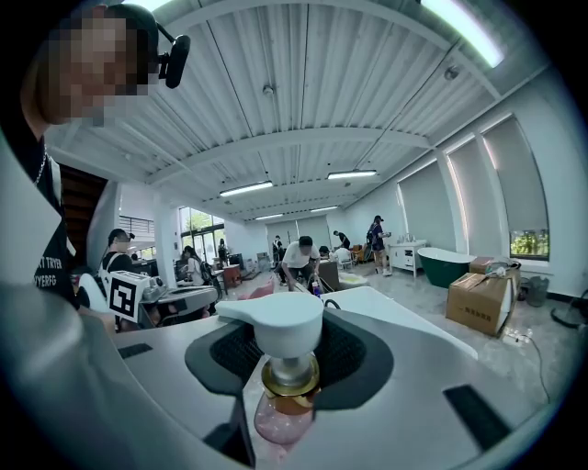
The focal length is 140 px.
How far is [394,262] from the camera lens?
130.70 inches

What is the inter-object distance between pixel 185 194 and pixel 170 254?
5.117ft

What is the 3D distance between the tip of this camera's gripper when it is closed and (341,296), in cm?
165.1

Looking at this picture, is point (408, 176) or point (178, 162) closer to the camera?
point (178, 162)

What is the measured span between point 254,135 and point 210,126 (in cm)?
61.6

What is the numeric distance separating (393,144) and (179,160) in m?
3.96

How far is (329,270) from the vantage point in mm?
2692

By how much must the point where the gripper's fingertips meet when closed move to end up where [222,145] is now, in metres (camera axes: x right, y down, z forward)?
(-1.030, -1.435, 1.608)

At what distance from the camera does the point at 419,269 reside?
287.4 cm

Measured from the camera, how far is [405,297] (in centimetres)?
197.2

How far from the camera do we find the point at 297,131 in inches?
67.70

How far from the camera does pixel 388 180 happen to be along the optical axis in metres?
3.68

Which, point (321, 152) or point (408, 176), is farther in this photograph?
point (408, 176)

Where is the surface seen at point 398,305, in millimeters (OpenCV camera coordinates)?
(972, 618, 1016)

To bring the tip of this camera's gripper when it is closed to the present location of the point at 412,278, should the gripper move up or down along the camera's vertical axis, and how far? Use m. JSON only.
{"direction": "down", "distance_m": 0.900}

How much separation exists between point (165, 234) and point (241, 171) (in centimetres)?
194.9

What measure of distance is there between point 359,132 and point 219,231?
5.49 meters

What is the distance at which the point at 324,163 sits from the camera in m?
2.80

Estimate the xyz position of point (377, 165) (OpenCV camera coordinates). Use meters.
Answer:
(2.214, -1.892, 3.050)

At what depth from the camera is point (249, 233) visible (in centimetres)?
526.3

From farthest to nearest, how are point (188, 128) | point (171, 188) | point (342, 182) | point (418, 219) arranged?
1. point (342, 182)
2. point (418, 219)
3. point (171, 188)
4. point (188, 128)

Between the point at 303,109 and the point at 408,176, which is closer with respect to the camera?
the point at 303,109

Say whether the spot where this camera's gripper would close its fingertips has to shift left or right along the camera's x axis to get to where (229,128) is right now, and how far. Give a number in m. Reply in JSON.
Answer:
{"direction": "left", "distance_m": 0.826}

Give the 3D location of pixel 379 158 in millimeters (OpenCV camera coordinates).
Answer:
(2058, -1876, 2679)

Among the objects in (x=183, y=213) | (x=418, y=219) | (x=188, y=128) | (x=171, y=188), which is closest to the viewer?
(x=188, y=128)

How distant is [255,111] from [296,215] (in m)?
4.07

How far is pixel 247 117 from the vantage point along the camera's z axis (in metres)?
1.35
